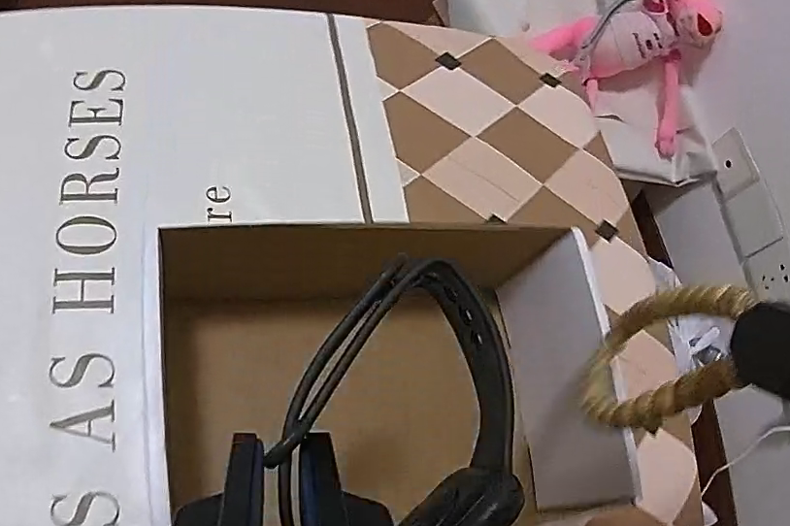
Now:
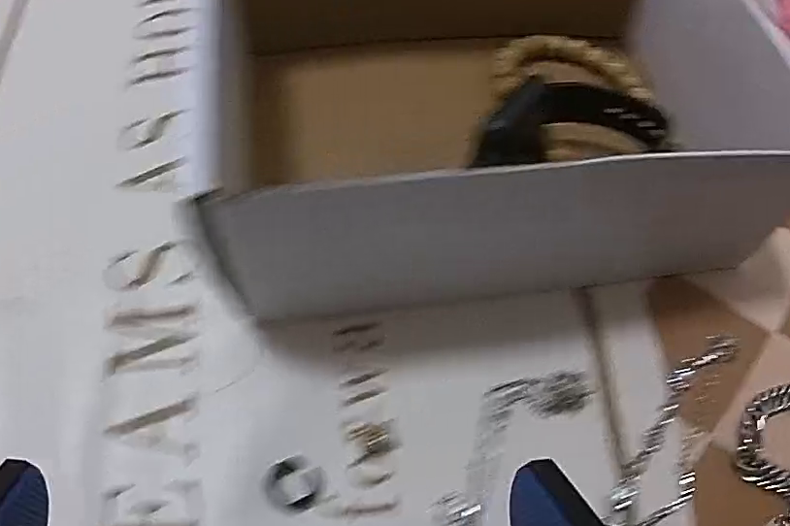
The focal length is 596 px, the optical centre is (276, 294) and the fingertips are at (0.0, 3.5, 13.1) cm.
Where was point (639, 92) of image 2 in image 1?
[496, 363]
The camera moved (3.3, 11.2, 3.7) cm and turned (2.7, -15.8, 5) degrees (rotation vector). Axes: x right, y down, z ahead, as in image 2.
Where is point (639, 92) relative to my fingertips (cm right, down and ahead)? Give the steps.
Same point in image 1: (496, 363)
Lens distortion: too large to triangulate
Depth ≈ 19.1 cm
Right of the camera ≈ 14.1 cm
Down from the camera ≈ -7.8 cm
From the fingertips = (right, down, depth) - fingertips = (14.1, -7.8, 19.1) - (0.0, 3.5, 13.1) = (14.1, -11.3, 6.0) cm
Between the fingers? no
